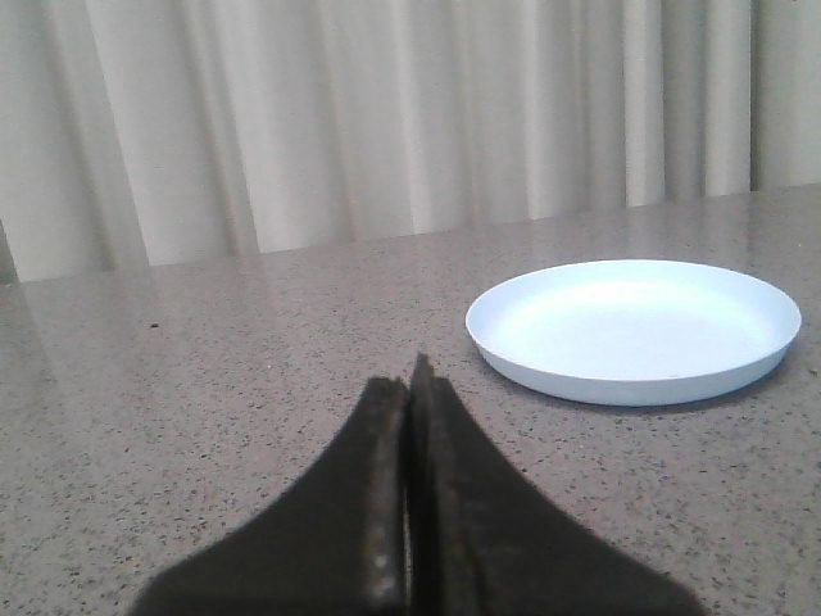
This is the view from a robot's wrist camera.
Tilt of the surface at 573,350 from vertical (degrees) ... 89
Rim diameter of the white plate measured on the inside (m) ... 0.18
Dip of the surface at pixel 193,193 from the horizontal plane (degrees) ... 87
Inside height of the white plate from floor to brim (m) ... 0.02
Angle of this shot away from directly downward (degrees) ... 70
